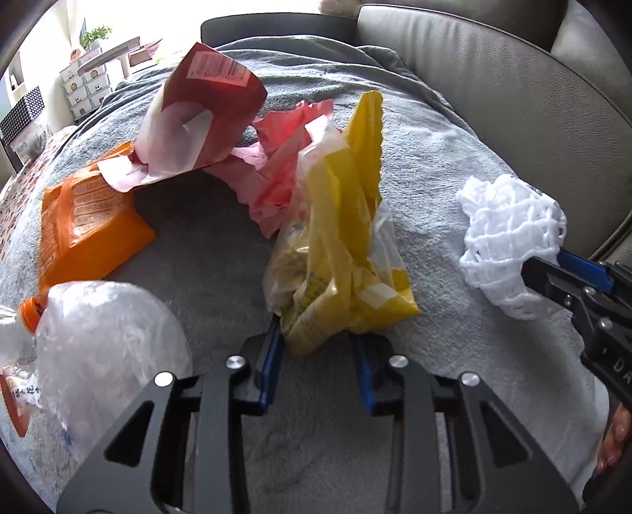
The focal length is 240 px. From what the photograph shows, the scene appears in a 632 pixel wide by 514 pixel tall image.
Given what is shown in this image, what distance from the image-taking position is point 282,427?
0.325 feet

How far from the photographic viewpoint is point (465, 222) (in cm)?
16.6

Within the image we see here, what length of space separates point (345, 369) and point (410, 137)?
22.9cm

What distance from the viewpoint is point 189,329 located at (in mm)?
118

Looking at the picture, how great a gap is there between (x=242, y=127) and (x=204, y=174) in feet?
0.228

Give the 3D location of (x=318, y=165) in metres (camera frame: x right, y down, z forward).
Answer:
(0.000, -0.030, 0.076)

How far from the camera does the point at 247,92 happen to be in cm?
12.1

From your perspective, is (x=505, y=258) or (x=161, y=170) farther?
(x=161, y=170)

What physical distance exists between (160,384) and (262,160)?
119 millimetres

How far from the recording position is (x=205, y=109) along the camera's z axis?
4.69 inches

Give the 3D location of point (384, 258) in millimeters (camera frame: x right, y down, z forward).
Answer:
(31, 1, 108)

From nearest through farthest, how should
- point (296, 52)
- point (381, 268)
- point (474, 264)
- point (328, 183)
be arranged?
1. point (328, 183)
2. point (381, 268)
3. point (474, 264)
4. point (296, 52)

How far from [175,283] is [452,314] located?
172mm

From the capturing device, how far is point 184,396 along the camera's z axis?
0.063 meters

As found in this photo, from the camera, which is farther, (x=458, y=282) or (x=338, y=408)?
(x=458, y=282)

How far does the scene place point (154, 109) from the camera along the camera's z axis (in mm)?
122

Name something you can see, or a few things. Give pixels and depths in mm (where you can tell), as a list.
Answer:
- grey blanket (415, 166): 193 mm
- clear plastic bottle (99, 336)
- white foam net (510, 241)
- yellow plastic bag (348, 237): 85 mm

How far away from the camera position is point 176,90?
111mm
